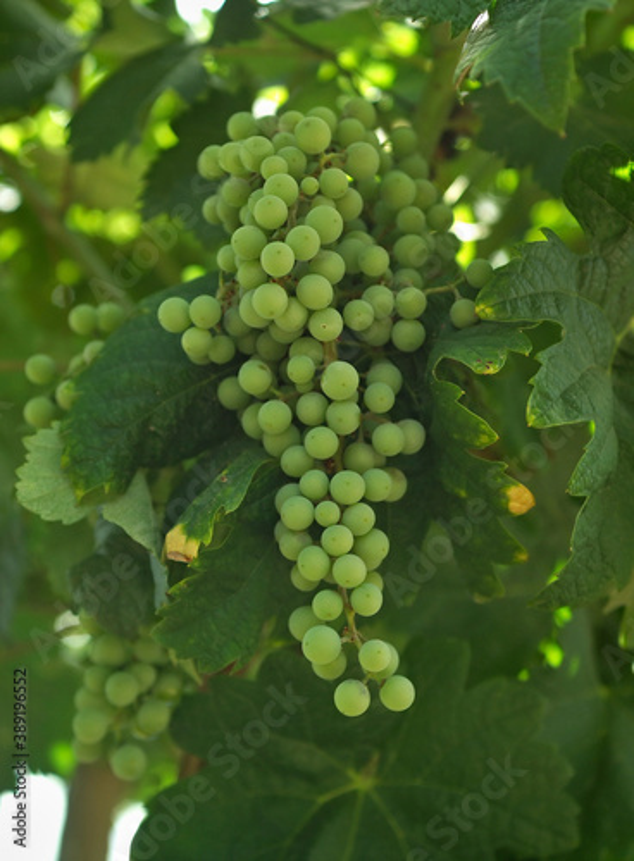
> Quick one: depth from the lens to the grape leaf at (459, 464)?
51.0 cm
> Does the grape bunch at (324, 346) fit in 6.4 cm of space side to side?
no
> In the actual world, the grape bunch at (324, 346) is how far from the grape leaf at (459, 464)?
5.8 cm
